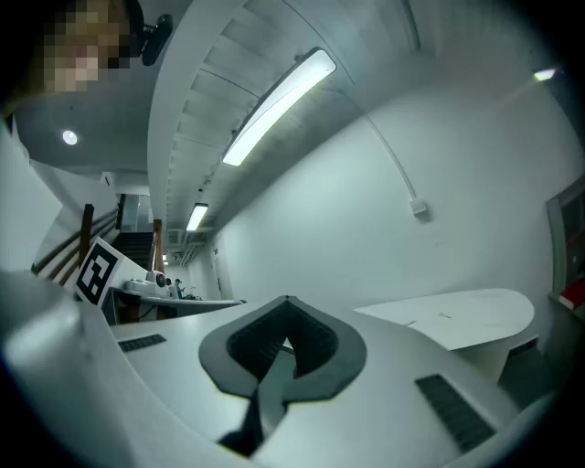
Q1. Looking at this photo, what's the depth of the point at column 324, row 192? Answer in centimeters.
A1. 117.5 cm

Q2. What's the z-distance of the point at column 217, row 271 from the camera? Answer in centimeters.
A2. 325.8 cm

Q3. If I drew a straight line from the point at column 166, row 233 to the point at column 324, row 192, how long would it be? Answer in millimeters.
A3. 3894 mm

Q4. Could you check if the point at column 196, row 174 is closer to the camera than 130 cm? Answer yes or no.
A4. No

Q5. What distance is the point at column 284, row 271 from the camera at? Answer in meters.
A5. 1.543 m

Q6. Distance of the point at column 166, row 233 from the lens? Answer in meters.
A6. 2.851 m

